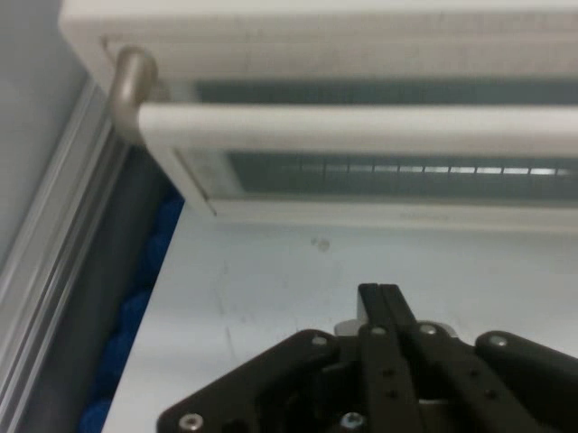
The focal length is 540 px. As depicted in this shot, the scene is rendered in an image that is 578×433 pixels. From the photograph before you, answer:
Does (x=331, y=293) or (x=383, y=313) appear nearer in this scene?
(x=383, y=313)

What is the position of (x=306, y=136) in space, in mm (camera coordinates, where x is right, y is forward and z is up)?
(8, 271, 40)

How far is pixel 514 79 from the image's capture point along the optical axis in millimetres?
295

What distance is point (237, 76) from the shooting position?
0.309m

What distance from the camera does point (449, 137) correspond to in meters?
0.259

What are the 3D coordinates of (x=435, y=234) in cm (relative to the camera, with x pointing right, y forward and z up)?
(14.9, 55.7, -2.0)

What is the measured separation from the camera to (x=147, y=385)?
54.8cm

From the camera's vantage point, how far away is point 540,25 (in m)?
0.260

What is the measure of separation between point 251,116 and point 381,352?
0.571ft

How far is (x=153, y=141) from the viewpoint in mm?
283

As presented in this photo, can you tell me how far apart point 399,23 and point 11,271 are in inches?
22.12

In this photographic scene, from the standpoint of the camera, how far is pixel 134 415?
21.22 inches

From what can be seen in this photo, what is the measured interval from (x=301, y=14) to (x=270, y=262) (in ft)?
1.124

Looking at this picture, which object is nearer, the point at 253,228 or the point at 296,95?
the point at 296,95

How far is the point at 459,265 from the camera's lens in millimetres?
538

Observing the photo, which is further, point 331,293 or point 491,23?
point 331,293

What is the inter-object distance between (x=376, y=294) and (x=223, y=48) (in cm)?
18.0
